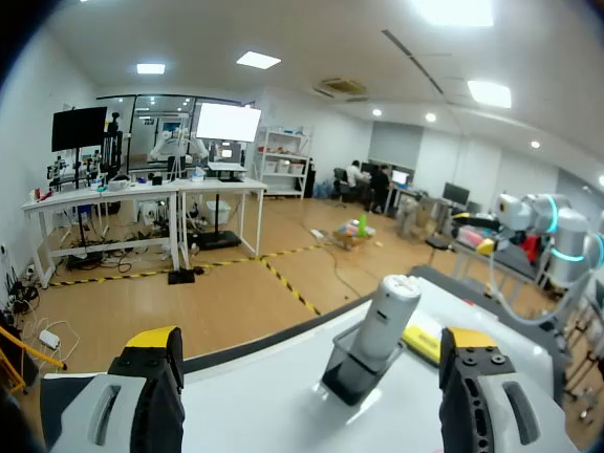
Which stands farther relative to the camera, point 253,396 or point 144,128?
point 144,128

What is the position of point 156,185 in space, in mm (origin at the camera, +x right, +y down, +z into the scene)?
(-1173, -342, 1496)

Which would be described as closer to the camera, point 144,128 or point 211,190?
point 211,190

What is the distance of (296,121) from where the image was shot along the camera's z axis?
4.779 metres

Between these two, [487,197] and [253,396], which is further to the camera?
[487,197]

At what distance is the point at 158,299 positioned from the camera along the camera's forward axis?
1.344 m

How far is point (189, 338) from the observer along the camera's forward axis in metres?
1.114

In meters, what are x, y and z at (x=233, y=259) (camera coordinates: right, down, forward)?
(-0.681, 0.322, 2.110)

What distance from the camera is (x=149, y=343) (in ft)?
0.224

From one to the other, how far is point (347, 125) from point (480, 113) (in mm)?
3571

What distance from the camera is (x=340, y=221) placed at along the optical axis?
3.963 meters

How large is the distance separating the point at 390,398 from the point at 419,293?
0.671ft

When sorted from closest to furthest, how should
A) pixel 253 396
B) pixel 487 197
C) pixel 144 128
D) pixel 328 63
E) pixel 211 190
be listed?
pixel 253 396 → pixel 211 190 → pixel 328 63 → pixel 487 197 → pixel 144 128

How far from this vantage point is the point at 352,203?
5.673m

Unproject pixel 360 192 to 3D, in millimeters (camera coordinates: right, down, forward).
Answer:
(1471, -874, 5476)

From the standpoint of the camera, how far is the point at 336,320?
0.422 m

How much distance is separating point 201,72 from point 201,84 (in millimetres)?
843

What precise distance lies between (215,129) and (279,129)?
2891 millimetres

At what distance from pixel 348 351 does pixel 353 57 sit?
3.355 meters

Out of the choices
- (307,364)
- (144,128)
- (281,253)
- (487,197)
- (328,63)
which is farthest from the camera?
(144,128)

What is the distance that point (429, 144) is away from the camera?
448.4cm

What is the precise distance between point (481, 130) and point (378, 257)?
357.7 cm

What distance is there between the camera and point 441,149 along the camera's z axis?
4.264m
